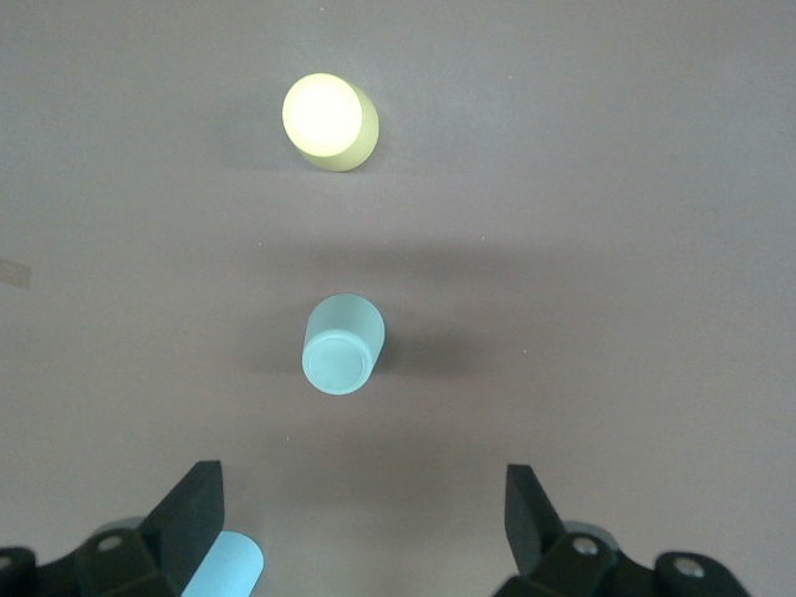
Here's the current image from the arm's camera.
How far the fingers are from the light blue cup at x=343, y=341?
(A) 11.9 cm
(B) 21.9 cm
B
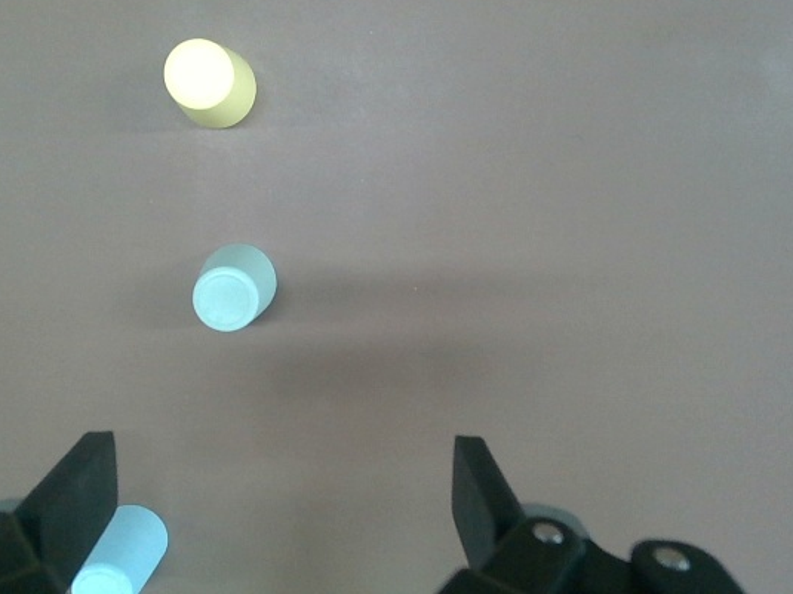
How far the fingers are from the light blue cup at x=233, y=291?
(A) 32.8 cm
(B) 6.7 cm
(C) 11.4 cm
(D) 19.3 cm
A
